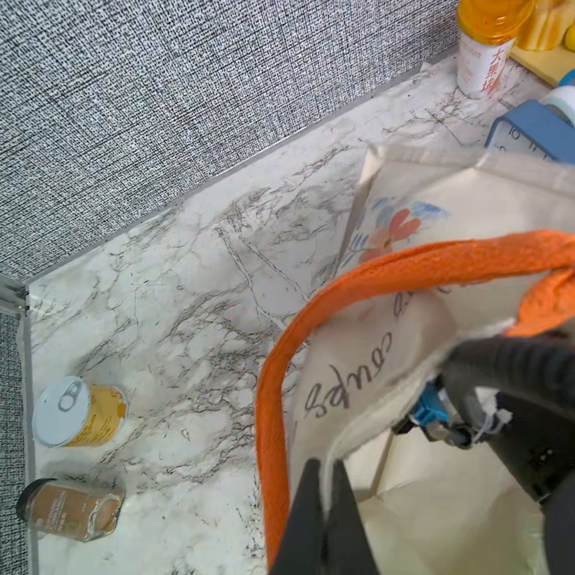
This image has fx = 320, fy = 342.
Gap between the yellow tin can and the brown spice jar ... 1.3 inches
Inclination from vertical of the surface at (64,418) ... 88°
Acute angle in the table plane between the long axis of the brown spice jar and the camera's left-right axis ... 10°
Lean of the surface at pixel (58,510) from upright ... 86°
